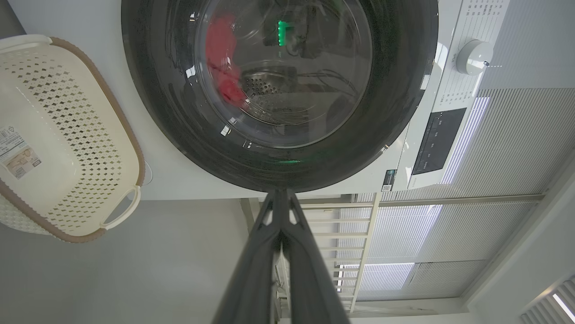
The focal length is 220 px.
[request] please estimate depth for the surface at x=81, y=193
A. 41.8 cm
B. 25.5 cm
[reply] A
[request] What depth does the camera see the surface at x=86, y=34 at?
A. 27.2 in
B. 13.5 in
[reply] B
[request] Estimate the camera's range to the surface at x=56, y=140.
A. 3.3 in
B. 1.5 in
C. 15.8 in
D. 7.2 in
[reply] C
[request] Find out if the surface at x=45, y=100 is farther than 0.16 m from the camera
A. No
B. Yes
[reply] B
